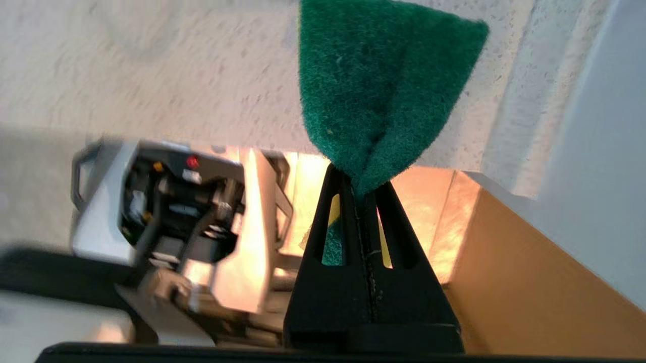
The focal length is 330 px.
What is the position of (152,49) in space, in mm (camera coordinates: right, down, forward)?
(-110, -87, 209)

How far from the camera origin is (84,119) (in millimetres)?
220

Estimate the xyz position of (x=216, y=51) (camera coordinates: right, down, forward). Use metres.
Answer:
(-0.071, -0.087, 0.214)

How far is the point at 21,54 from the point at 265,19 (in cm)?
15.4

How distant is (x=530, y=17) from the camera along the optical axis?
0.228 m

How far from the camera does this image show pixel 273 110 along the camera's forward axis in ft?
0.757

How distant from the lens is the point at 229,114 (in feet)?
0.750

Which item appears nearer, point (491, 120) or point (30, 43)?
point (30, 43)

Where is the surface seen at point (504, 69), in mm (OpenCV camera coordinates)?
(134, -84, 238)

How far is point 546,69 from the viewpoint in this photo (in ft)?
0.791

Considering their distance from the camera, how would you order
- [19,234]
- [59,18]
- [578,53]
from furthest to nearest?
[19,234] > [578,53] > [59,18]

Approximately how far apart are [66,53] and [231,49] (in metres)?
0.103

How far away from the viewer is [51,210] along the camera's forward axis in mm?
1115

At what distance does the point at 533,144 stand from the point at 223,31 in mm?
245

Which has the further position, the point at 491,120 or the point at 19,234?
the point at 19,234

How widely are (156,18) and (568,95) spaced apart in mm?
291

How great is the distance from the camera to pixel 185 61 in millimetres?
214

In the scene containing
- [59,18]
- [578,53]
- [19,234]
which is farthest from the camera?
[19,234]

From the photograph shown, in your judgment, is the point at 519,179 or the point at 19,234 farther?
the point at 19,234

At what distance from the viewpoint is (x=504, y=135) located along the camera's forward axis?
0.837ft

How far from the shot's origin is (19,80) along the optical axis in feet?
0.684

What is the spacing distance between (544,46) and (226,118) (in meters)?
0.237

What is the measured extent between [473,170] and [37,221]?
55.59 inches
